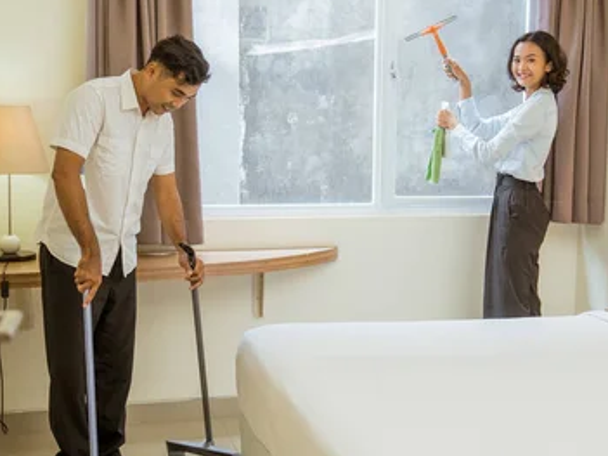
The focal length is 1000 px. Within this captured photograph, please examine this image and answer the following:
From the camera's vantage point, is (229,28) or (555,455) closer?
(555,455)

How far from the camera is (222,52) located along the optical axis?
167 inches

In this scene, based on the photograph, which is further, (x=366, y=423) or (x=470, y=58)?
(x=470, y=58)

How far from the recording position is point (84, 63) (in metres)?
3.96

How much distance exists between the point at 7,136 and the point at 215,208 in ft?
3.13

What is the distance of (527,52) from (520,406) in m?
2.02

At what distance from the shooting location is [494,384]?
2.62m

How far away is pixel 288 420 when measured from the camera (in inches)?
95.9

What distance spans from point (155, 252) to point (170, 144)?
0.61m

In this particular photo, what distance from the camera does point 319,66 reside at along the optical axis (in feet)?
14.3

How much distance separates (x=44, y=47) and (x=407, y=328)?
1.78 meters

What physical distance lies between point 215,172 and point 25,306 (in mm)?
950

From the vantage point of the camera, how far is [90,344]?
315 cm

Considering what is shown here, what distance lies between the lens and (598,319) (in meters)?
3.47

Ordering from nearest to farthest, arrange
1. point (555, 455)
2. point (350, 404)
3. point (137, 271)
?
point (555, 455), point (350, 404), point (137, 271)

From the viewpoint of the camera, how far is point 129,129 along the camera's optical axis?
3302 mm

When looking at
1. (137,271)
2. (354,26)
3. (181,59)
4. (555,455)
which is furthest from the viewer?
(354,26)

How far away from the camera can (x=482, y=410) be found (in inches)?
93.5

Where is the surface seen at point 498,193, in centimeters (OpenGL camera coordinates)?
(82, 15, -421)

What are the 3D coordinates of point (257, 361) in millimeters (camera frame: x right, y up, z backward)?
(-135, -386, -2902)

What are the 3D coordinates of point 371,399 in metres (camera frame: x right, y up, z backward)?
(0.17, -0.42, -2.46)

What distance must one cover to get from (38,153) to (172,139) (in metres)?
0.52
